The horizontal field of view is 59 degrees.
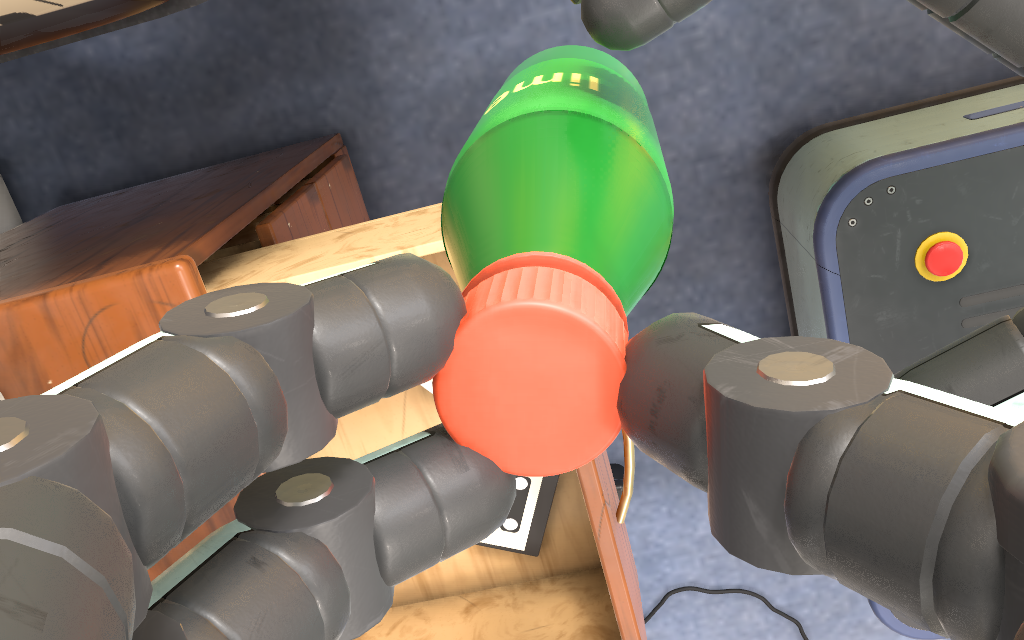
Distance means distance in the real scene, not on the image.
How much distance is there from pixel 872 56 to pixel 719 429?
3.382 ft

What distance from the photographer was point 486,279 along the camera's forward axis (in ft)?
0.504

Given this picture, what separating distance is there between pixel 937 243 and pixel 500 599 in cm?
51.0

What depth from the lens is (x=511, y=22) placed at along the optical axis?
1029 millimetres

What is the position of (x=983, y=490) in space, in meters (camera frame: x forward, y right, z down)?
(0.094, 0.049, 0.018)

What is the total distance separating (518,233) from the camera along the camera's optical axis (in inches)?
6.84

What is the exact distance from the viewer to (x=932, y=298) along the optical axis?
85.4 cm

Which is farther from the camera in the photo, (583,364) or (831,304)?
(831,304)

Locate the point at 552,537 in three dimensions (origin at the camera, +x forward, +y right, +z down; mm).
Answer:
(814, 36, 194)

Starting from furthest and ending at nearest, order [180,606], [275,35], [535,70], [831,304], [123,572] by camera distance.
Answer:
[275,35], [831,304], [535,70], [180,606], [123,572]

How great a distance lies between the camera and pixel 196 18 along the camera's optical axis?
3.415 feet

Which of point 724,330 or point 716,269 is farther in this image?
point 716,269

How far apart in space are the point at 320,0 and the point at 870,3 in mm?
613

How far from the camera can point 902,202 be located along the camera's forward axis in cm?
82.3

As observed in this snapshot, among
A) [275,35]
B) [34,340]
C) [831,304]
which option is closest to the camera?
[34,340]

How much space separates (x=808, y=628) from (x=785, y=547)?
1.320 metres

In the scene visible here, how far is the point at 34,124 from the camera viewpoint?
109.2cm

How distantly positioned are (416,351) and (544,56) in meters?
0.195

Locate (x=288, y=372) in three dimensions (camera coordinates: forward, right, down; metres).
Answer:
(0.124, -0.030, 0.007)

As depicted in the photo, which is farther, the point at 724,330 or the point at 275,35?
the point at 275,35

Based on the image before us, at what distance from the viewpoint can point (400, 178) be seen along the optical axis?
109.8 centimetres

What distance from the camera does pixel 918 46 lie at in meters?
1.020

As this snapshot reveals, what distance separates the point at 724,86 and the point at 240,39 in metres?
0.559
